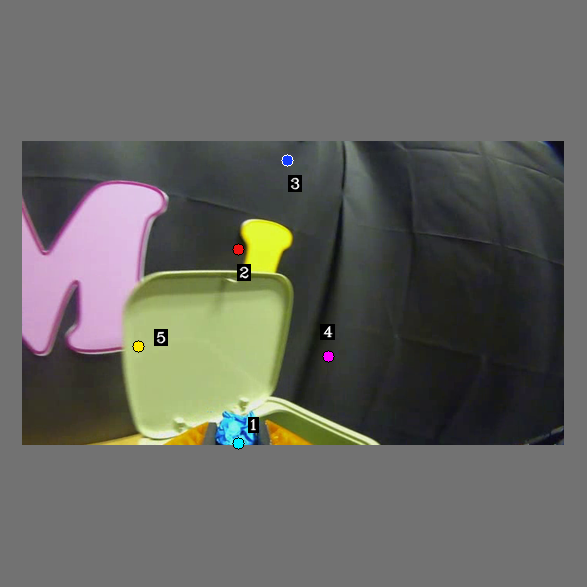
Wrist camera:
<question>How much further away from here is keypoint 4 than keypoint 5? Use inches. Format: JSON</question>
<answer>{"answer_in": 20.5}</answer>
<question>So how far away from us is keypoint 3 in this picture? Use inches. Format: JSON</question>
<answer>{"answer_in": 20.6}</answer>
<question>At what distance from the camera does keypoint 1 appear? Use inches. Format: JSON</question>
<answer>{"answer_in": 4.1}</answer>
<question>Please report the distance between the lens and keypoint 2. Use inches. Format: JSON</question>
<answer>{"answer_in": 18.0}</answer>
